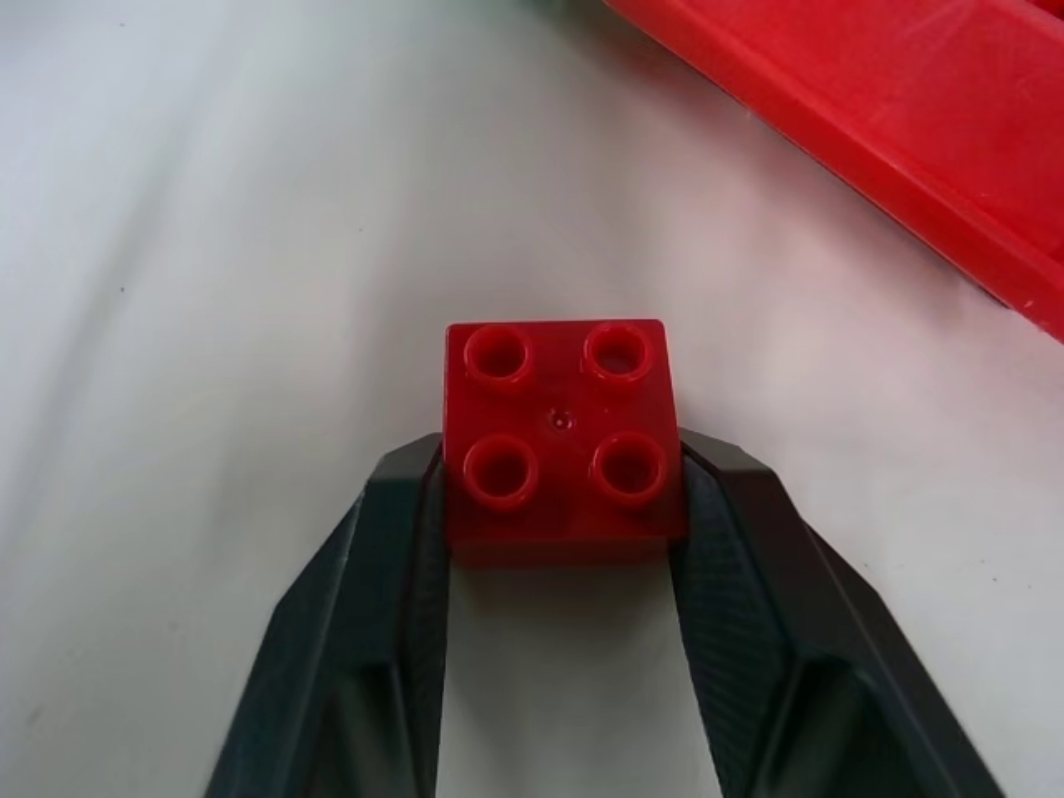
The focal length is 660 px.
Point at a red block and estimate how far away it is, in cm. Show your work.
Location: (559, 411)
Opposite edges: (443, 447), (676, 440)
Apparent span = sqrt((676 - 443)**2 + (447 - 440)**2) = 233 px
Physical span ~ 2.9 cm
Depth = focal length * physical span / apparent span = 660 * 2.9 / 233 = 8.2 cm
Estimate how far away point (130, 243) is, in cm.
13.0
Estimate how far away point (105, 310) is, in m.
0.123
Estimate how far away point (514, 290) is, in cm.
12.1
